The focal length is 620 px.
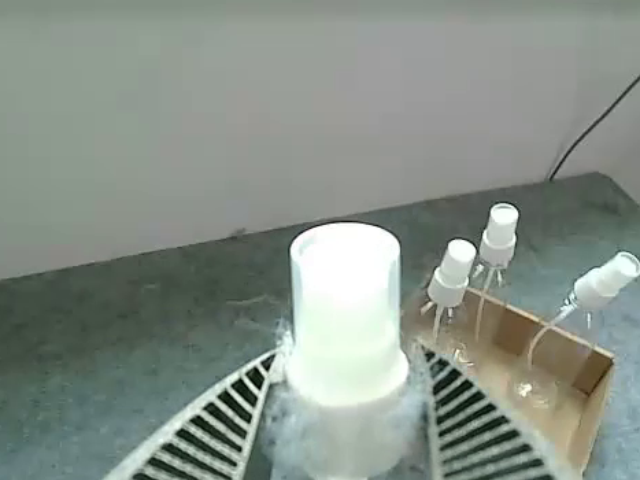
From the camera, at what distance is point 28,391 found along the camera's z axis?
42.1 cm

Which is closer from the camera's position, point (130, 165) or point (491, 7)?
point (130, 165)

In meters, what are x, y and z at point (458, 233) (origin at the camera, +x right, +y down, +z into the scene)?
(0.141, -0.006, 0.626)

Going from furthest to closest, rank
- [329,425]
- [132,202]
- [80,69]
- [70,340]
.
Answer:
[132,202] > [70,340] > [80,69] > [329,425]

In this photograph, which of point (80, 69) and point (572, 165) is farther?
point (572, 165)

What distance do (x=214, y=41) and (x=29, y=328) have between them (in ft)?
0.82

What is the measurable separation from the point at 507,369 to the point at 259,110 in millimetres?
287

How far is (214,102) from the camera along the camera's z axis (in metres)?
0.48

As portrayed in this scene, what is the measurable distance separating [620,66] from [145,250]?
20.38 inches

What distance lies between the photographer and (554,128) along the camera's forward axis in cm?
67.4

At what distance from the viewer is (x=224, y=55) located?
0.46m

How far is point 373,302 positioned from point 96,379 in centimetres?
38.7

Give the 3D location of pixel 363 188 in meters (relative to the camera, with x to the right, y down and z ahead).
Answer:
(0.043, -0.050, 0.608)

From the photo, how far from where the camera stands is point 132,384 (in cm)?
43.5

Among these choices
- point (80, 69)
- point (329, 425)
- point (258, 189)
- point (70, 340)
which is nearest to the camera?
point (329, 425)

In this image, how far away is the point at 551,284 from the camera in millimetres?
581

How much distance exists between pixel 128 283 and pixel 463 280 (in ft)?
0.92

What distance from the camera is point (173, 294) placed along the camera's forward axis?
51.0 cm

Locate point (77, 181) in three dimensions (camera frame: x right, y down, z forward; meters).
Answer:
(-0.183, -0.044, 0.475)

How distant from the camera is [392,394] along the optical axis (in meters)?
0.10

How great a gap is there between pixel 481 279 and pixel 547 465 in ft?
1.18

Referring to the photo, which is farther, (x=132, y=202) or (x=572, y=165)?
(x=572, y=165)

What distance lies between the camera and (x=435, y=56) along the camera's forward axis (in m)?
0.54
